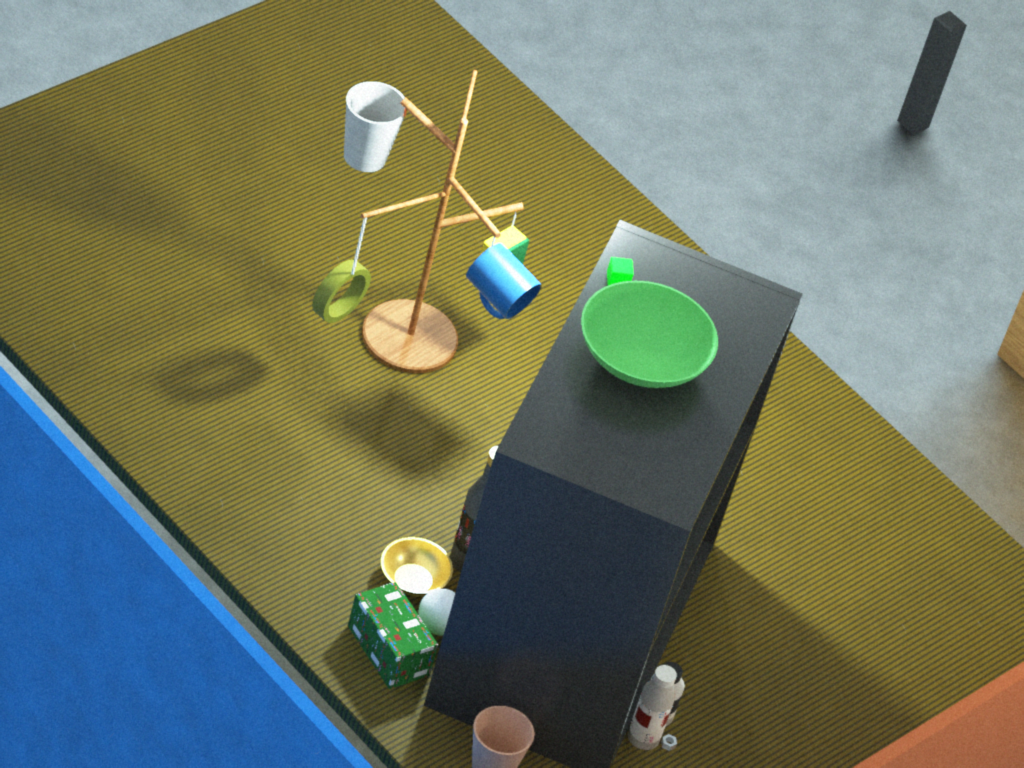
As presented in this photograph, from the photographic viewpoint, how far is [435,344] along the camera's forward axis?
5.801 metres

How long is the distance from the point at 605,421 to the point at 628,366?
0.108 metres

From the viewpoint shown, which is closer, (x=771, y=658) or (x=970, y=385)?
(x=771, y=658)

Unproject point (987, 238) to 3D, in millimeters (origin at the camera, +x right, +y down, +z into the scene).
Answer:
(909, -278, 7270)

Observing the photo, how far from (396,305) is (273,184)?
0.316 metres

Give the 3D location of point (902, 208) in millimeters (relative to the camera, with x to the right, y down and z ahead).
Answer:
(748, -336, 7282)

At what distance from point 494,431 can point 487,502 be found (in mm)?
707

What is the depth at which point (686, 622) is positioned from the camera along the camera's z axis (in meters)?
5.531

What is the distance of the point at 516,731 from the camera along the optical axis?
5.264 meters

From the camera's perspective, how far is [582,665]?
5159mm

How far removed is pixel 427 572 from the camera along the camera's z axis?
5.496 metres

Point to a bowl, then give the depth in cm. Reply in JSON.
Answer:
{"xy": [416, 566], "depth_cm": 550.0}

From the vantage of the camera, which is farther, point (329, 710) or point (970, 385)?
point (970, 385)

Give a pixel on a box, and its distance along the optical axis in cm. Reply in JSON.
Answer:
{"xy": [392, 635], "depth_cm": 531.4}

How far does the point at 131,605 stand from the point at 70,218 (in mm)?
892

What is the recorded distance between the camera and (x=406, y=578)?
548.0 cm

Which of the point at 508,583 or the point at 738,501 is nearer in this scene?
the point at 508,583

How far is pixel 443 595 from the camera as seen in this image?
5388 millimetres

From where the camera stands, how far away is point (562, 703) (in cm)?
522.4
